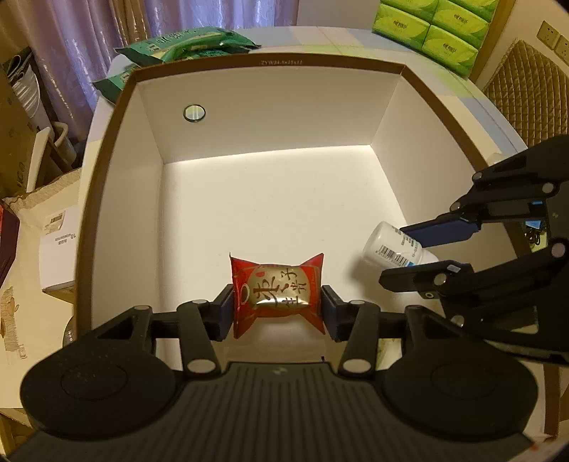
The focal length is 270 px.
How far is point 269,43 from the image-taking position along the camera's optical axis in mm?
410

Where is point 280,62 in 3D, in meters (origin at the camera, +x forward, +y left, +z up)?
(0.183, 0.000, 0.131)

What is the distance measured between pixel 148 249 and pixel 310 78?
0.630ft

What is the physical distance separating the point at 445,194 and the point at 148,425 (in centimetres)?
23.0

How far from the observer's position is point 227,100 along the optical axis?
0.21m

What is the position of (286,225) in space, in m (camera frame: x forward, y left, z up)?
(0.233, -0.006, 0.000)

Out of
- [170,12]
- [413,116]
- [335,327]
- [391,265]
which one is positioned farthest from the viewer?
[170,12]

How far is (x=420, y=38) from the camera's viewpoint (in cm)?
43.9

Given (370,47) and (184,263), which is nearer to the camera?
(184,263)

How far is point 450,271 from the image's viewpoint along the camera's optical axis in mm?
115

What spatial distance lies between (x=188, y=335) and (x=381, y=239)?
0.12 metres

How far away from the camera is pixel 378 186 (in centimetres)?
26.2

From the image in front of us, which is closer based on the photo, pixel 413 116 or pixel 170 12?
pixel 413 116

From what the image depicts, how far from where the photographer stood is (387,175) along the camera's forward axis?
269 mm

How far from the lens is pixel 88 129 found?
1158 mm

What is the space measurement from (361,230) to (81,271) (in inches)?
8.60

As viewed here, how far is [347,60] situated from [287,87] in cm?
5.9

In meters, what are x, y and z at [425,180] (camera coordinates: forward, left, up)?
(0.211, -0.130, 0.041)

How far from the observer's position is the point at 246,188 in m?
0.25

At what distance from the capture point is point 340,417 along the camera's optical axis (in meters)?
0.04

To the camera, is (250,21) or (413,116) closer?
(413,116)

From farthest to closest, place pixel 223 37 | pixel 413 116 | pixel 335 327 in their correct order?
pixel 223 37
pixel 413 116
pixel 335 327

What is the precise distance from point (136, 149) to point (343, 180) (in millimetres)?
193
